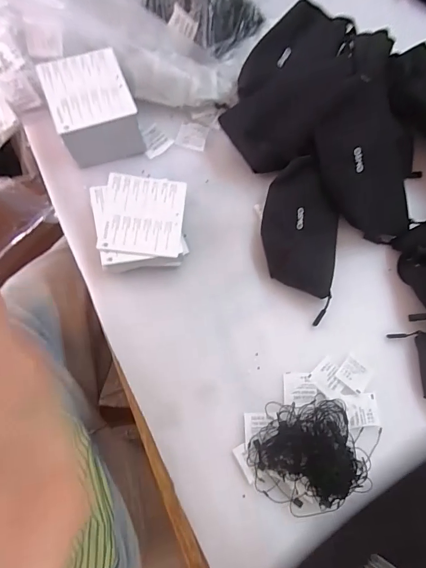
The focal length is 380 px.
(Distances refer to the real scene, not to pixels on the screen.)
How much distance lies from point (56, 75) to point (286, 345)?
41.9cm

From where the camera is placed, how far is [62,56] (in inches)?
21.08

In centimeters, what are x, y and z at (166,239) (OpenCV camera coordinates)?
(-5.1, -4.7, 46.9)

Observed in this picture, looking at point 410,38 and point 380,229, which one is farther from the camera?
point 410,38

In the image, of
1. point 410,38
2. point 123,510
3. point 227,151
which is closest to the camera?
point 123,510

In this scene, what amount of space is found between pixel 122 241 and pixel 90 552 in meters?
0.347

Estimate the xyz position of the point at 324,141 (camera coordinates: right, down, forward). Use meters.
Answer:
(0.140, -0.169, 0.494)

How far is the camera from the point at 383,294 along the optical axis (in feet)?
1.553

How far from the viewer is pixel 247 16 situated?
1.950ft

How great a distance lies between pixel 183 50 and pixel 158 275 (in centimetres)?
29.4

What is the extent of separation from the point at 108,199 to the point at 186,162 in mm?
125

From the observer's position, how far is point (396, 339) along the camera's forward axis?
1.474 feet

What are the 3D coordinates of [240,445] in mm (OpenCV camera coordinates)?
(30, 179, 394)

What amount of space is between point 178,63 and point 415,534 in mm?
656

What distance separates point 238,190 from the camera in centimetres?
52.8

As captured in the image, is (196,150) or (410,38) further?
(410,38)

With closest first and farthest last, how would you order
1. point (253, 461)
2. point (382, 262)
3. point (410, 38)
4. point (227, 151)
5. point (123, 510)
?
point (253, 461), point (123, 510), point (382, 262), point (227, 151), point (410, 38)

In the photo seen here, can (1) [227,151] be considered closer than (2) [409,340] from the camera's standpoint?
No

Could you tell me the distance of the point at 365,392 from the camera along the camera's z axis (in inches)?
16.62

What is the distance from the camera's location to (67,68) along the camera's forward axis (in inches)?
20.91

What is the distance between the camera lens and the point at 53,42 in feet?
1.758

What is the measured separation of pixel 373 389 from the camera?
42.5 cm

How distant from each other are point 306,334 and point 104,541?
332 millimetres
